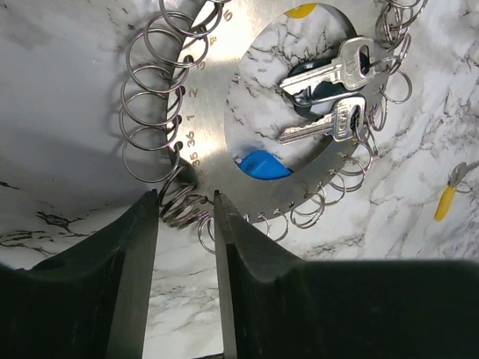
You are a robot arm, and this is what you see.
Give the lateral move that would center the gripper on the silver key near <333, 124>. Right: 79 millimetres.
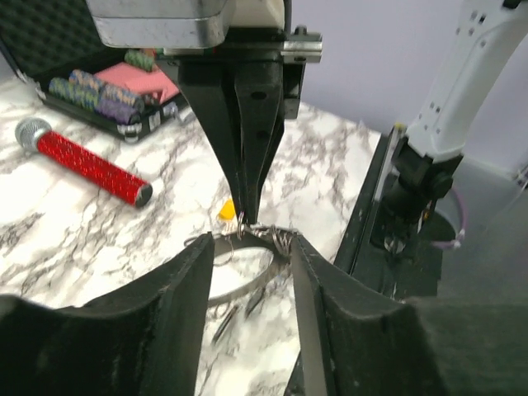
Give the lateral move that would center the gripper on the yellow plastic tag near <226, 214>. Left: 53 millimetres.
